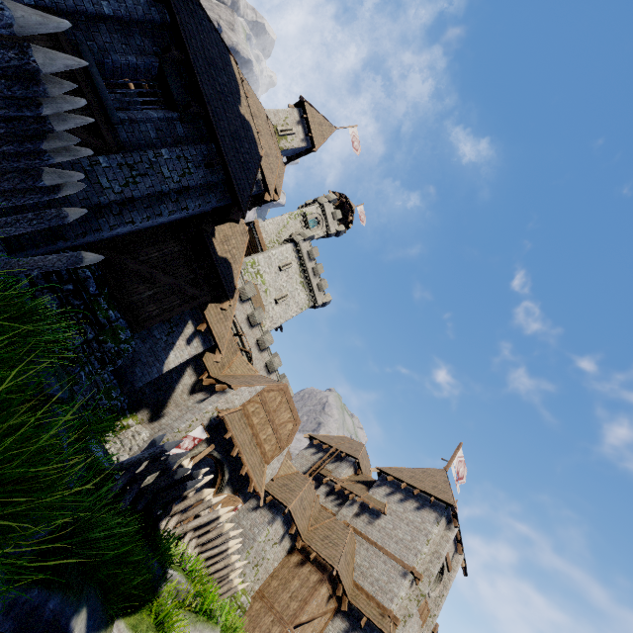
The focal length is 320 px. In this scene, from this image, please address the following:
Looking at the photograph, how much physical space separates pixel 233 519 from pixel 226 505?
5.44 m

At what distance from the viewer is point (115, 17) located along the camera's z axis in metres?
7.37

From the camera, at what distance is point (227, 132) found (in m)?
9.55

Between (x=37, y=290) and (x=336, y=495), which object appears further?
(x=336, y=495)

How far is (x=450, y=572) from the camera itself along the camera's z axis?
2358cm

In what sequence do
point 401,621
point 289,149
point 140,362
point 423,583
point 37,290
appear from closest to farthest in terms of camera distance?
point 37,290 → point 140,362 → point 401,621 → point 423,583 → point 289,149

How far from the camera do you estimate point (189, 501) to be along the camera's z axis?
32.0 ft

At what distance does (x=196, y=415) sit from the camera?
51.6ft

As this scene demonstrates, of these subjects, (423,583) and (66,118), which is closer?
(66,118)

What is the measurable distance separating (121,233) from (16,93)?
24.6 ft

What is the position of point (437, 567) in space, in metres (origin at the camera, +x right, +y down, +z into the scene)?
(8.11, 16.78, 21.19)

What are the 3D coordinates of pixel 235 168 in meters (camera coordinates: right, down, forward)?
(-2.46, -4.51, 9.65)

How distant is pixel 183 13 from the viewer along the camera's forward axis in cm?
834

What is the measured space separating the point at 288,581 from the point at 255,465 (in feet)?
25.6

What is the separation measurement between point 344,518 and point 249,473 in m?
12.0

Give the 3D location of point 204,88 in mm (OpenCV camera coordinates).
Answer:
(-3070, -6235, 8656)

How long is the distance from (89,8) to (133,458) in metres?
10.4

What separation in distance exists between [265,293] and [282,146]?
20.0 meters

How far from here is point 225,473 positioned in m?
16.9

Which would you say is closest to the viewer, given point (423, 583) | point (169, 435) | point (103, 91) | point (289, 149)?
point (103, 91)

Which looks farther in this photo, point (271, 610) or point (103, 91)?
point (271, 610)

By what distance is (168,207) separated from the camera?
8.52m

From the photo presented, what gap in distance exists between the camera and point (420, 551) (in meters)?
21.3
